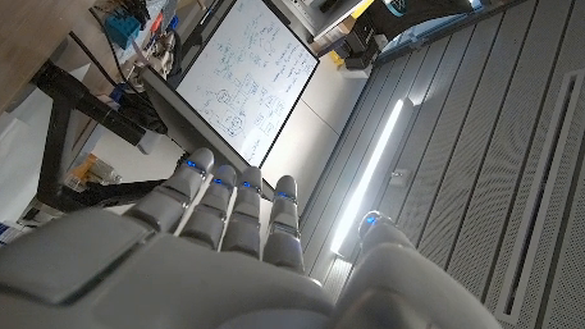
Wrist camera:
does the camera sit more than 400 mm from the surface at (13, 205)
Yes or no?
yes

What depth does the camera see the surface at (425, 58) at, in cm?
250 cm

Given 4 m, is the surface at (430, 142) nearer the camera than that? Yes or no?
yes

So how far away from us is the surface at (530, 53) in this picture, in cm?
173 cm

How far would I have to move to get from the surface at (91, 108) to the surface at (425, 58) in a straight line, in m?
2.61 m

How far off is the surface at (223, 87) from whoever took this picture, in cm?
206 cm

